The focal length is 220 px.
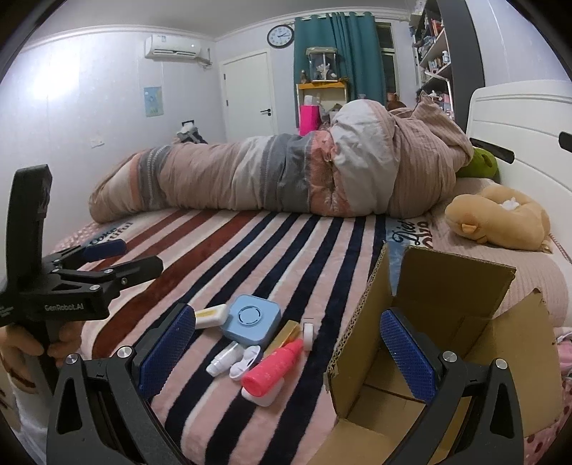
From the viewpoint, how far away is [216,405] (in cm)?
21.6

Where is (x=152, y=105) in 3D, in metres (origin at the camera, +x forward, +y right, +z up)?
(1.922, -1.635, 1.700)

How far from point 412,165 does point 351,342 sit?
1.738 ft

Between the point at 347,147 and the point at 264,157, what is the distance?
0.252 metres

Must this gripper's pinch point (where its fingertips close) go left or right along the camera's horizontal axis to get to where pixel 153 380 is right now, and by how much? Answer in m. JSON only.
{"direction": "left", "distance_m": 0.052}

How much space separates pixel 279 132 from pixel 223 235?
286.0 cm

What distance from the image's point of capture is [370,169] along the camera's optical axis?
1.661 ft

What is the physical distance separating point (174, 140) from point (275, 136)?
2.157m

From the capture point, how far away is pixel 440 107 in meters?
0.446

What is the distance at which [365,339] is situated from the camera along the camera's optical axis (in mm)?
160

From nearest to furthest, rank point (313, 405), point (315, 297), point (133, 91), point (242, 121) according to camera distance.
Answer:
point (313, 405)
point (315, 297)
point (133, 91)
point (242, 121)

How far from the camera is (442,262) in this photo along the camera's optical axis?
0.560ft

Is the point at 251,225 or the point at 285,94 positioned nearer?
the point at 251,225

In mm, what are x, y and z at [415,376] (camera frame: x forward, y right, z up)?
(68, 54, -55)

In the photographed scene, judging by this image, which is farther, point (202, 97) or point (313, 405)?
point (202, 97)

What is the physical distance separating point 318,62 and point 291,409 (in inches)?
121.99

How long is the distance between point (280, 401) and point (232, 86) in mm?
3813

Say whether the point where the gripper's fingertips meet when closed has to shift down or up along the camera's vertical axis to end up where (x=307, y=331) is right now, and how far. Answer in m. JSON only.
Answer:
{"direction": "down", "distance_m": 0.081}

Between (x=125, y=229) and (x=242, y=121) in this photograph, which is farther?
(x=242, y=121)

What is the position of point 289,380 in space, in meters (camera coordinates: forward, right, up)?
(0.250, 0.005, -0.179)

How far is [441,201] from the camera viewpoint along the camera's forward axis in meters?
0.528

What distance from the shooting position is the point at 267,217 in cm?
69.3

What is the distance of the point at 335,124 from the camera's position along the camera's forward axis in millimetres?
570

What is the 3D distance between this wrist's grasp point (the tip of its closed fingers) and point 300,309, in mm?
246

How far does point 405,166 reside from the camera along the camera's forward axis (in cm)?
48.9

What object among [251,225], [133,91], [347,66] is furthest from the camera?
[347,66]

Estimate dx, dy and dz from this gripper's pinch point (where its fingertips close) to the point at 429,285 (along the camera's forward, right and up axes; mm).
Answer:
(59, 146, -6)
